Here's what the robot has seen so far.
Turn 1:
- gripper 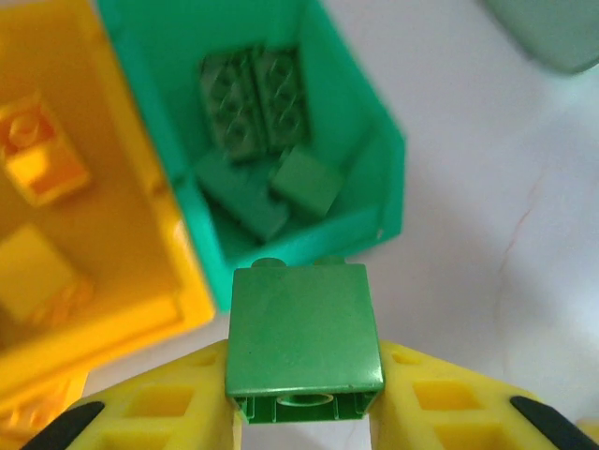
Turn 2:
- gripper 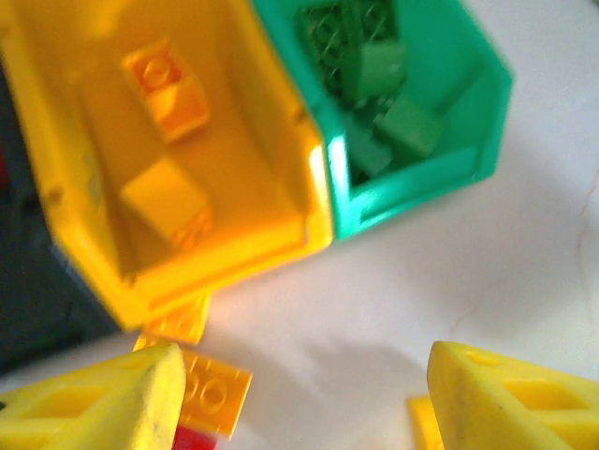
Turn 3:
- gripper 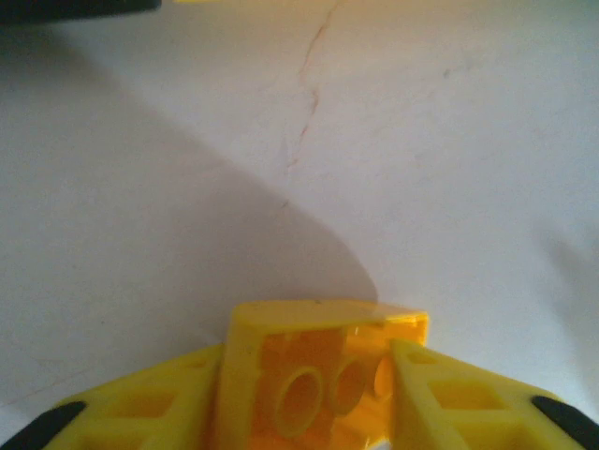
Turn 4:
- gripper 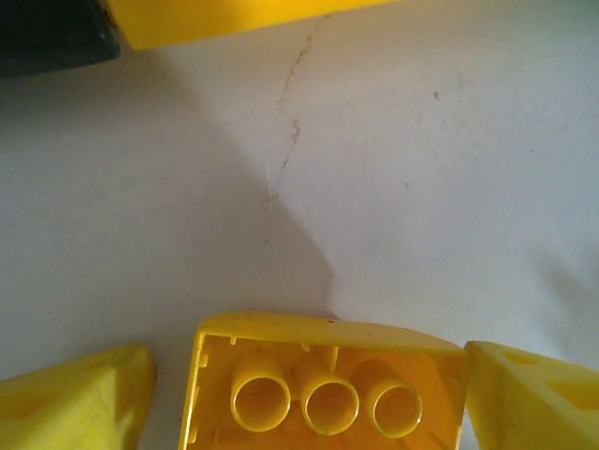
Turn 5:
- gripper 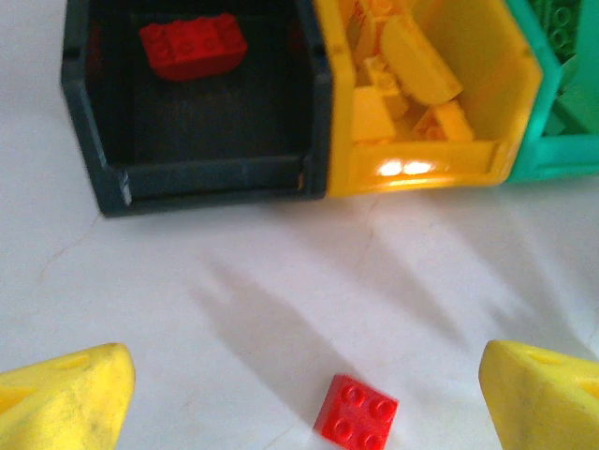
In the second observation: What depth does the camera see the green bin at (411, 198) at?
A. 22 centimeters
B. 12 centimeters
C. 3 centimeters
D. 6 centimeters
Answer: A.
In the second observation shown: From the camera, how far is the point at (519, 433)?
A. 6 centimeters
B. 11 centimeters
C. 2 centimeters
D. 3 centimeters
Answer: A.
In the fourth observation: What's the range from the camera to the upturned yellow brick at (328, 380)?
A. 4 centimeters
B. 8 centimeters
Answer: B.
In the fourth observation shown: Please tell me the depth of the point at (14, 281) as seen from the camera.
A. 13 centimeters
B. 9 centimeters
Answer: B.
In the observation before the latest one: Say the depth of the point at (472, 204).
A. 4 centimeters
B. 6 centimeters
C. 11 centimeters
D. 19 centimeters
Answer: C.
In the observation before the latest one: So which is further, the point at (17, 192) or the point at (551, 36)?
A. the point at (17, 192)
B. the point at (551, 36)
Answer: B.
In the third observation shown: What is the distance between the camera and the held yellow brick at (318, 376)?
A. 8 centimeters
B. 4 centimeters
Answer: A.
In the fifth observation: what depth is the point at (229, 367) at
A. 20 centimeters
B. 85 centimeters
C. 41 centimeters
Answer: A.
